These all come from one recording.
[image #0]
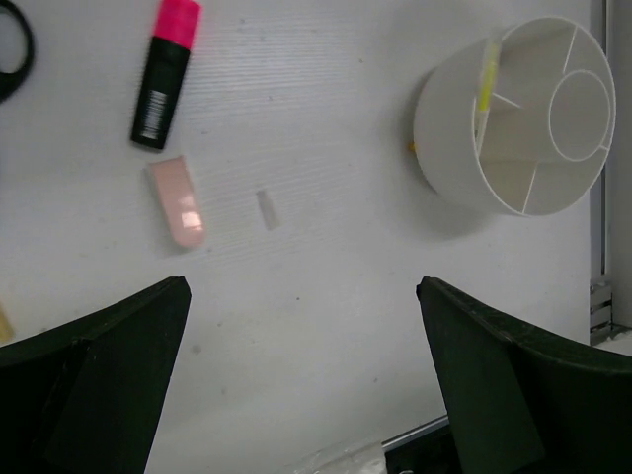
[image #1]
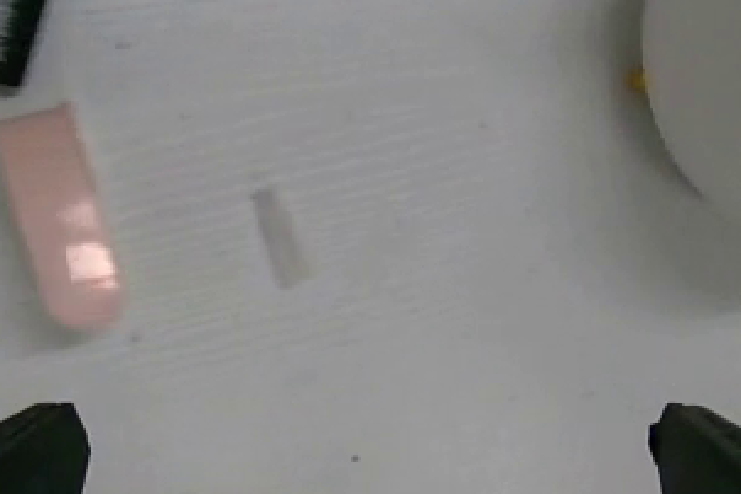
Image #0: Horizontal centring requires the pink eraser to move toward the right.
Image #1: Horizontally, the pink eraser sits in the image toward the left.
